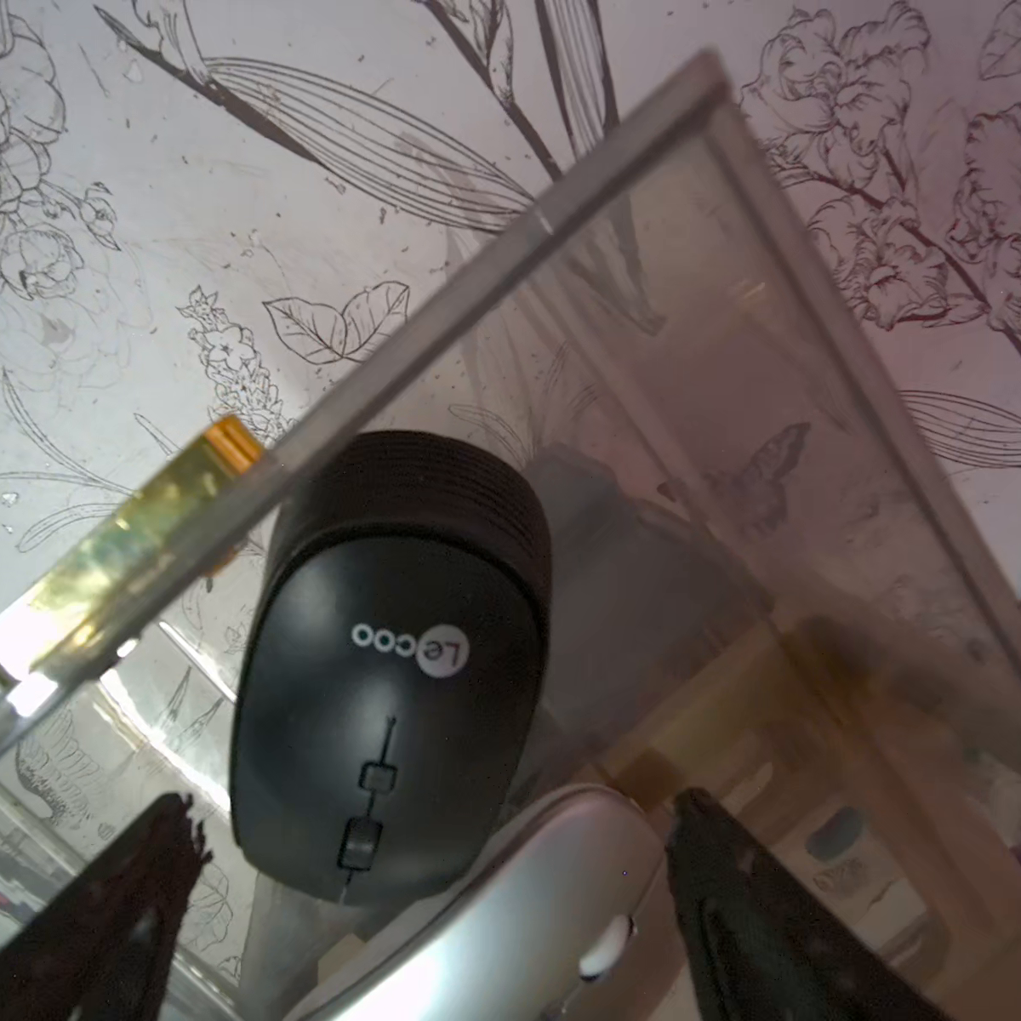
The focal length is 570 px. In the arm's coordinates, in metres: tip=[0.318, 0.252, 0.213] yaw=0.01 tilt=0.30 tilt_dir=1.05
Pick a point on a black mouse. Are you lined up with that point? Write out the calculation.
Black mouse: at (328, 717)
Spot straight below the gripper: (373, 519)
Gap right in the image ~ -0.018 m
Gap up in the image ~ 0.008 m (measured parallel to the ground, though from here the point appears below the landing spot)
Image right, in the arm's axes = (cos(yaw), sin(yaw)) = (cos(0.01), sin(0.01)) = (1.000, 0.010)
Image up, in the arm's axes = (-sin(yaw), cos(yaw)) = (-0.010, 1.000)
Move = gap right * image right + gap up * image up = -0.018 * (1.000, 0.010) + 0.008 * (-0.010, 1.000) = (-0.018, 0.008) m
New position = tip + move = (0.318, 0.252) + (-0.018, 0.008) = (0.300, 0.260) m
Length of the move = sqrt((-0.018)**2 + 0.008**2) = 0.01970 m
Lined up (within 0.02 m)? 0.01970 < 0.02, so yes
